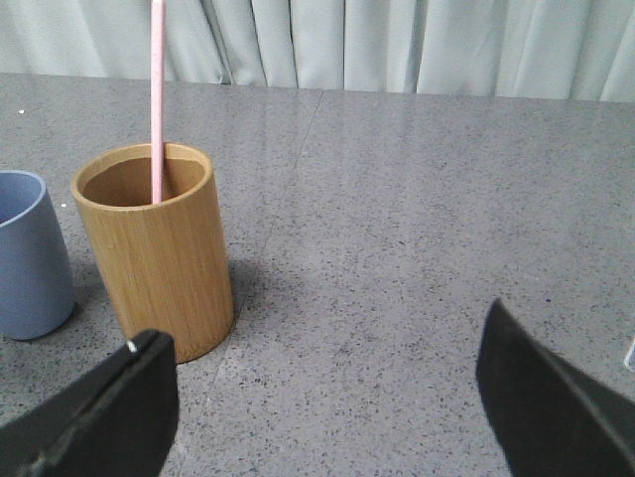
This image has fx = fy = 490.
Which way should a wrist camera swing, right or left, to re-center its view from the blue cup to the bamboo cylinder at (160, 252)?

right

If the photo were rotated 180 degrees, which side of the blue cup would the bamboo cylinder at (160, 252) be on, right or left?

left

